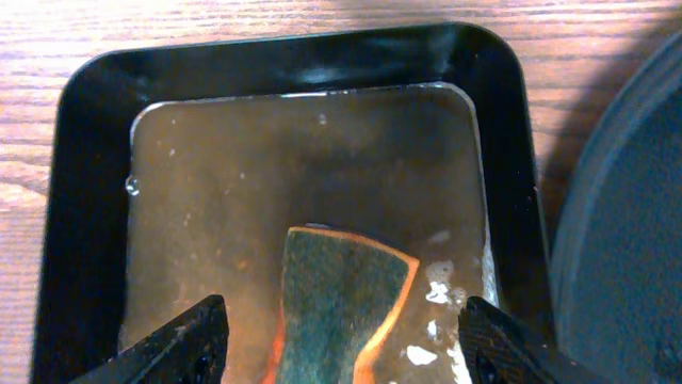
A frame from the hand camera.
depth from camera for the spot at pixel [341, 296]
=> 0.15 m.
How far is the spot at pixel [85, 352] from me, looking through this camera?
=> 0.14 m.
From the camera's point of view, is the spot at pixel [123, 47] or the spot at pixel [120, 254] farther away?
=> The spot at pixel [123, 47].
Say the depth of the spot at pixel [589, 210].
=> 0.15 m.
